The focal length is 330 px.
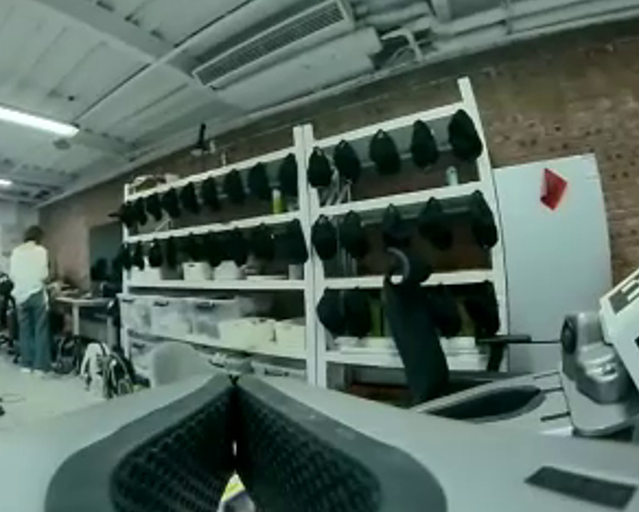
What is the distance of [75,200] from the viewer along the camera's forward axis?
167.18 inches

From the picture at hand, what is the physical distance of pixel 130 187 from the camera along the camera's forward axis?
112.78 inches

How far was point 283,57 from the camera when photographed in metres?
2.190

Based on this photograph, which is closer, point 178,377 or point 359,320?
point 178,377

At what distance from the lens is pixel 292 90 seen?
2630 mm

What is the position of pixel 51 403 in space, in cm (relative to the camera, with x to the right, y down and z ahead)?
(-207.3, 130.3, 203.9)

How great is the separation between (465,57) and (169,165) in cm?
318.8

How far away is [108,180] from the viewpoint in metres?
3.973

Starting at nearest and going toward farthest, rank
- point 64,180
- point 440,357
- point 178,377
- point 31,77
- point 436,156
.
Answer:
point 178,377
point 440,357
point 436,156
point 31,77
point 64,180

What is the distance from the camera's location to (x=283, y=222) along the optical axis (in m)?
2.123

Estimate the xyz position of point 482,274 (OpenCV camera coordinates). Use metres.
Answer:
(0.803, 0.100, 1.648)

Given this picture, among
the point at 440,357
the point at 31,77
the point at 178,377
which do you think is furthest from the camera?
the point at 31,77

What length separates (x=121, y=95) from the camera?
270.6cm

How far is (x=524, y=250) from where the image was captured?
5.273 feet

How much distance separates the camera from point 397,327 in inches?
52.64

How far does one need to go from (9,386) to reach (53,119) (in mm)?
2613

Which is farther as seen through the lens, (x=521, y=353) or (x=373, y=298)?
(x=373, y=298)

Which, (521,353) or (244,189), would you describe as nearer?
(521,353)

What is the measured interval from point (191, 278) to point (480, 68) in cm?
272.1

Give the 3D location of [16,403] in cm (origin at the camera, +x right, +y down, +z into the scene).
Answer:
(-230.7, 130.5, 186.0)

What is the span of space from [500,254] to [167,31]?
263.2cm

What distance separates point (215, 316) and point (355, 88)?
84.40 inches

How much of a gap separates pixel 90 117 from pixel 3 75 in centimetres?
118.0
